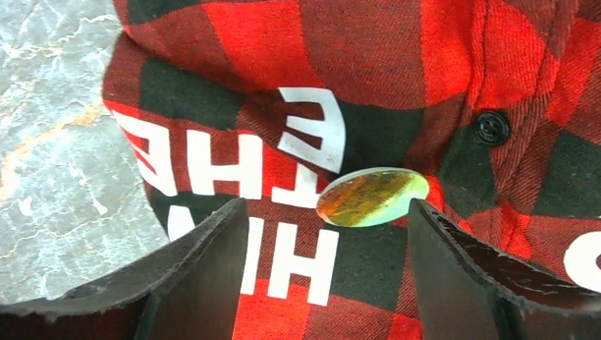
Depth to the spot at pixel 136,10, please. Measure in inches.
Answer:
Depth: 6.5in.
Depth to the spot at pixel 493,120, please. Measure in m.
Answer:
Its depth is about 0.134m.
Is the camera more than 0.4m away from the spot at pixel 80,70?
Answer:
No.
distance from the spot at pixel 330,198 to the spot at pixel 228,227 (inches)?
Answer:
Roughly 1.9in.
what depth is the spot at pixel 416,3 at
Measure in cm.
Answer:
That's 12.2cm.
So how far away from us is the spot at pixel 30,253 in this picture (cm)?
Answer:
Around 25.3cm.
